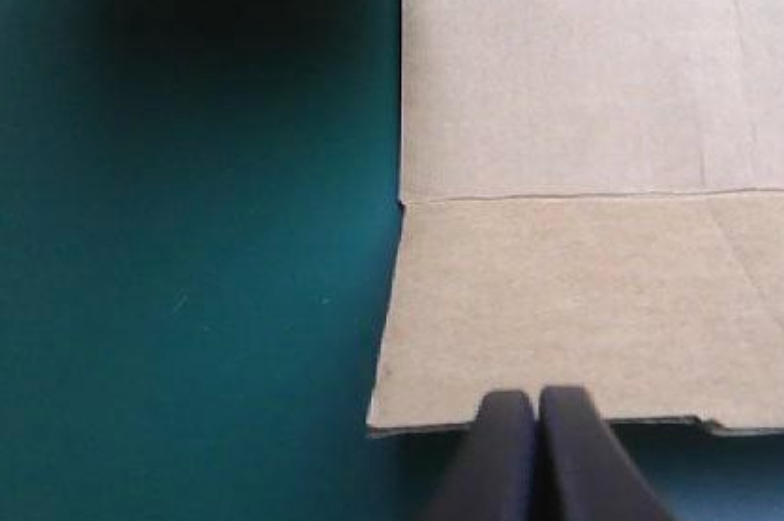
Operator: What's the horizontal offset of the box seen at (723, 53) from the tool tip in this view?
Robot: 5.3 centimetres to the right.
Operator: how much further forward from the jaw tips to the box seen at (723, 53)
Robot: Roughly 14.8 centimetres.
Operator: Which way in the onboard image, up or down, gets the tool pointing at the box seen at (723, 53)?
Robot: Up.
